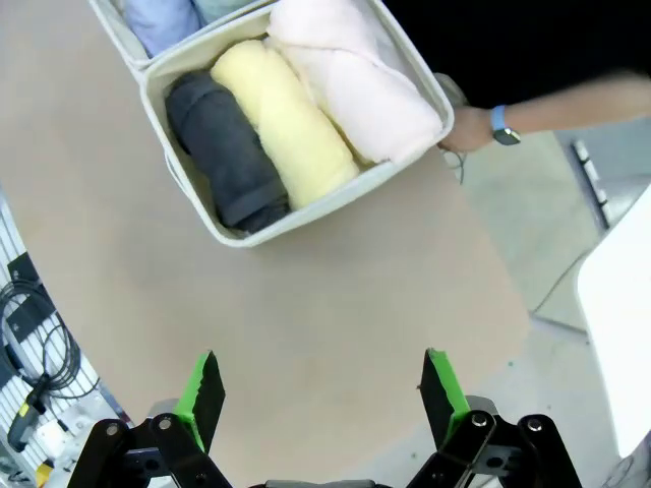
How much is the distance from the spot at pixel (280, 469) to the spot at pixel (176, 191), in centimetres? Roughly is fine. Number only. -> 43
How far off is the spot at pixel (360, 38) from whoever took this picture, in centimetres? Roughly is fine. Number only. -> 32
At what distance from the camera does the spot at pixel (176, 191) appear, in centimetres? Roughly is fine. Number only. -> 46
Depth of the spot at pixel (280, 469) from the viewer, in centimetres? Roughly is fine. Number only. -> 49
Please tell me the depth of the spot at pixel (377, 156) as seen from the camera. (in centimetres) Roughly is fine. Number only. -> 34
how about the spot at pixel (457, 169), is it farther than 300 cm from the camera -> no
